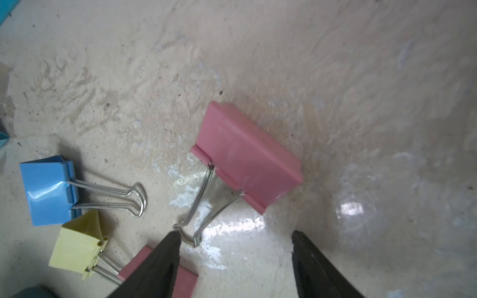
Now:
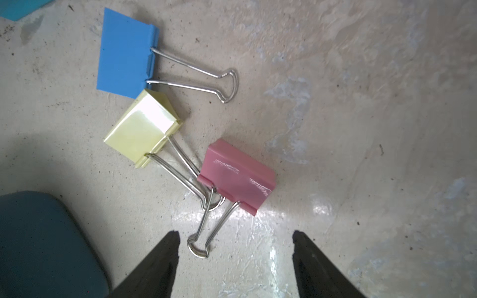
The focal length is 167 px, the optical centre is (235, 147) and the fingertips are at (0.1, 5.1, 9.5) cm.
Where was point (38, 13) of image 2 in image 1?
[3, 150]
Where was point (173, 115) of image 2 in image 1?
[96, 236]
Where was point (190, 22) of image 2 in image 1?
[97, 146]
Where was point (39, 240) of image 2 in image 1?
out of view
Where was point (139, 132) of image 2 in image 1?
[73, 255]
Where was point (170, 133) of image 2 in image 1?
[98, 252]
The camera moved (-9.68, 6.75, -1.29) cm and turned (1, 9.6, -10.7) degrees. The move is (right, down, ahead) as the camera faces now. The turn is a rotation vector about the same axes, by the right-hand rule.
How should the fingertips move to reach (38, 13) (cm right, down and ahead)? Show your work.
Same point in image 1: (3, 150)
Lens distortion: small
With the camera's turn undone = (3, 150) rotated by (-1, -9.6, 10.7) degrees = (-99, 94)
Disparity in x = -99 − 38 = -137 px
Pixels from centre = -99 − 235 = -334 px
Depth = (focal length × move right − pixels from centre × move ahead) ÷ disparity = (167 × (-9.68) − (-334) × (-1.29)) ÷ (-137) = (-1616.56 − 430.86) ÷ (-137) = -2047.42 ÷ (-137) = 14.9 cm
Right of the camera ≈ -17.6 cm
Down from the camera ≈ -11.2 cm
Offset = (right, down, depth) − fingertips = (-17.6, -11.2, 14.9) − (0.1, 5.1, 9.5) = (-17.7, -16.3, 5.4) cm
Would closing now pinch that exact spot? no
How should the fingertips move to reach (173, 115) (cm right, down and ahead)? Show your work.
Same point in image 1: (96, 236)
Lens distortion: small
With the camera's turn undone = (96, 236) rotated by (-1, -9.6, 10.7) degrees = (20, 221)
Disparity in x = 20 − 173 = -153 px
Pixels from centre = 20 − 235 = -215 px
Depth = (focal length × move right − pixels from centre × move ahead) ÷ disparity = (167 × (-9.68) − (-215) × (-1.29)) ÷ (-153) = (-1616.56 − 277.35) ÷ (-153) = -1893.91 ÷ (-153) = 12.4 cm
Right of the camera ≈ -4.6 cm
Down from the camera ≈ -2.2 cm
Offset = (right, down, depth) − fingertips = (-4.6, -2.2, 12.4) − (0.1, 5.1, 9.5) = (-4.7, -7.3, 2.9) cm
Would closing now pinch that exact spot? no
